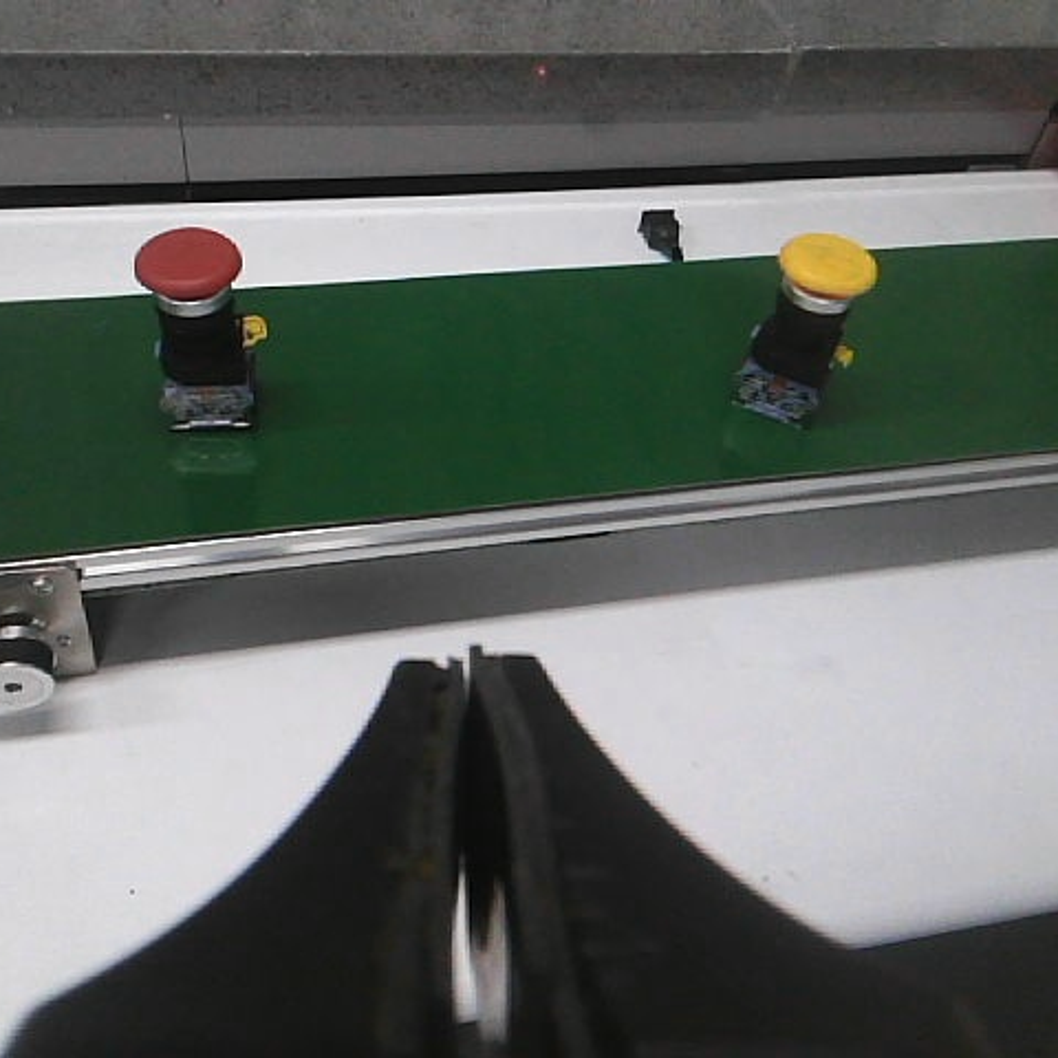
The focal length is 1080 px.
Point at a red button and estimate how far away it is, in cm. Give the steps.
Pixel: (186, 263)
Edge pixels: (135, 264), (241, 264)
Apparent span = 241 − 135 = 106 px
Actual span ≈ 3.6 cm
Depth = focal length × actual span ÷ apparent span = 1080 × 3.6 ÷ 106 = 36.7 cm
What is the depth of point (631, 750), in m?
0.427
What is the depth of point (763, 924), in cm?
6.8
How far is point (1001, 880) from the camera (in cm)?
40.3
